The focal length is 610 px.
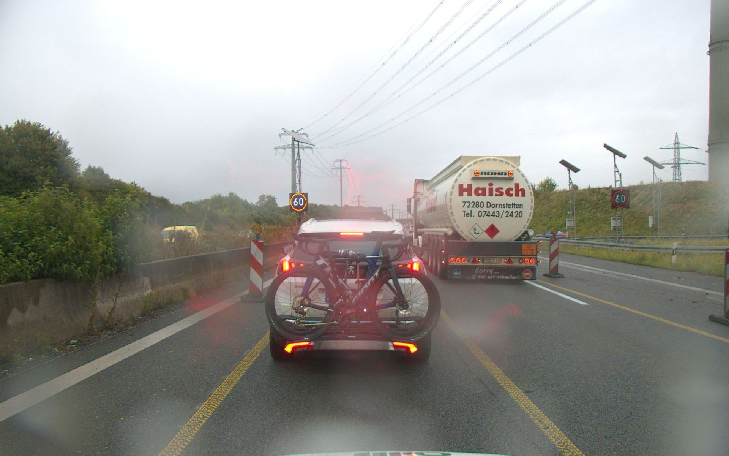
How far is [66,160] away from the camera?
65469 mm

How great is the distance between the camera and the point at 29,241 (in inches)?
299

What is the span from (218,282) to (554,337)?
8648 mm

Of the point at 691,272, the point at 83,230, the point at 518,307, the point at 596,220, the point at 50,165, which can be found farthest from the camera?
the point at 596,220

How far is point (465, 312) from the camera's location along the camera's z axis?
36.4 ft

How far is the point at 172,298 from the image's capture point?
11307 mm

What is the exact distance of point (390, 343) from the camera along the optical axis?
5.66 m

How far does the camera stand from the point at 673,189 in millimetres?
67772

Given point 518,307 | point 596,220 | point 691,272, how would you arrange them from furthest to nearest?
point 596,220
point 691,272
point 518,307

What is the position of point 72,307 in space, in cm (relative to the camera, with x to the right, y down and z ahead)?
(-395, 105, 814)

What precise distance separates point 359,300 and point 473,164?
1112 cm

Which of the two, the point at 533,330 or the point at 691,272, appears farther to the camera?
the point at 691,272

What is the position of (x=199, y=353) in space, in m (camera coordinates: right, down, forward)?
(-2.04, 1.47, 7.32)

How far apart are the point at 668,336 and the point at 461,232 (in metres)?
10.1

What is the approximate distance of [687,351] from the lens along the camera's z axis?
7739 millimetres

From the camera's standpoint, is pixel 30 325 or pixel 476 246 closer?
pixel 30 325

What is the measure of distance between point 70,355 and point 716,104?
84961mm

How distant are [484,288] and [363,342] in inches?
413

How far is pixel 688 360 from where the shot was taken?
7.20 metres

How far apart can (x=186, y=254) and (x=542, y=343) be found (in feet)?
28.0

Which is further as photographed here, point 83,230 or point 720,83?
point 720,83

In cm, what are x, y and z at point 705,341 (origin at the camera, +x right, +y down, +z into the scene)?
(457, 152, 838)

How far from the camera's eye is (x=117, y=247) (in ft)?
30.3
